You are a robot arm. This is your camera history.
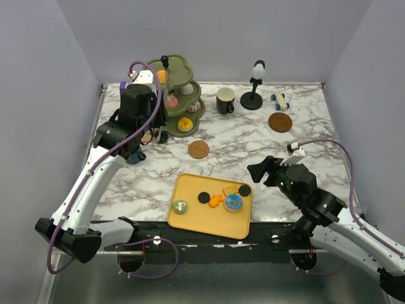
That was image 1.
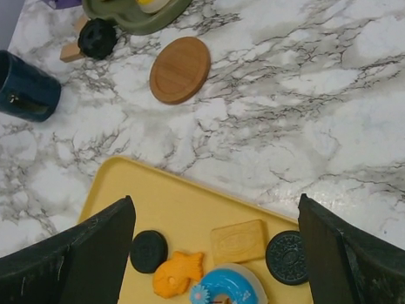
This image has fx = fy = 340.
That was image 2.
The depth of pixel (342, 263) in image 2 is 3.5 inches.
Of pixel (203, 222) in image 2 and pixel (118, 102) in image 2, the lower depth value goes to pixel (203, 222) in image 2.
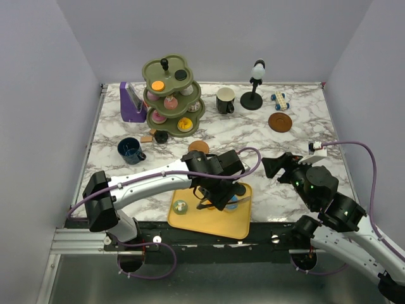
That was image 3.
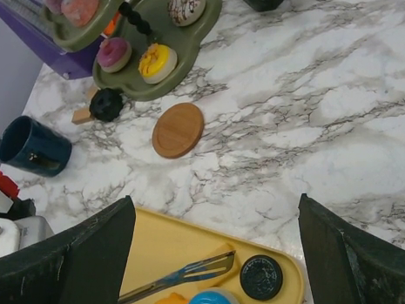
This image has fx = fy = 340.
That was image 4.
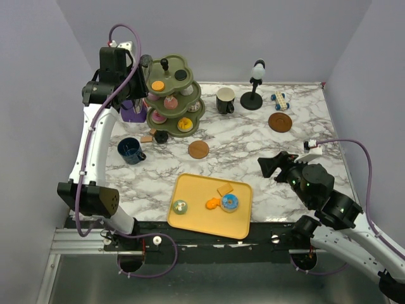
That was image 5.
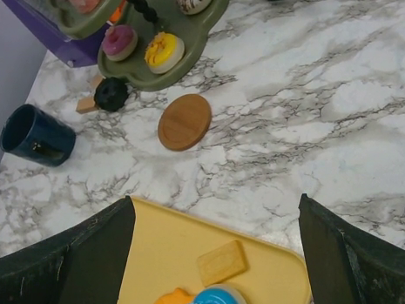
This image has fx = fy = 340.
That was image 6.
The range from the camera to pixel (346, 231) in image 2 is 3.8 inches.
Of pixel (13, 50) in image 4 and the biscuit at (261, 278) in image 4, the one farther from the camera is pixel (13, 50) in image 4.
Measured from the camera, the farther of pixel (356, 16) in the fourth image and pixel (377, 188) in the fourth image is pixel (356, 16) in the fourth image.
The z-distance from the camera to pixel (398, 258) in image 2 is 3.0 inches.
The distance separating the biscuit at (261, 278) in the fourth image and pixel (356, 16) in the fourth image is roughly 13.7 inches.
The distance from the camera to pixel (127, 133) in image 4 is 22.9 inches.
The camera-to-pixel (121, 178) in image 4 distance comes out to 21.5 inches.
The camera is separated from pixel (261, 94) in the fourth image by 18.2 inches.
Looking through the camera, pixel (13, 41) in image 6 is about 32.6 inches away.
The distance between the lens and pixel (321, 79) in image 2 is 12.9 inches.
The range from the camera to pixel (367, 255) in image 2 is 3.1 inches.
